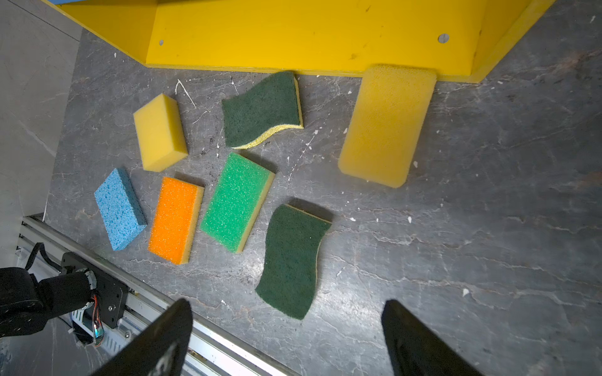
Question: A gripper sweeps horizontally across the image from the left edge to the right edge. Which does it pass first, the light blue foam sponge at (124, 220) or the bright green sponge at (245, 180)?
Answer: the light blue foam sponge

Question: Reading the scene left to right like a line of text, which comes first, the yellow sponge at (396, 89) or the bright green sponge at (245, 180)?
Answer: the bright green sponge

Question: Suppose the image is rotated so its left edge becomes the top edge. Would the yellow sponge at (396, 89) be below or above the light blue foam sponge at (124, 220)?
Answer: below

Question: A gripper starting at the camera moves straight at a fixed speed. Which of the yellow sponge at (396, 89) or the orange sponge at (180, 196) takes more time to reach?
Answer: the orange sponge

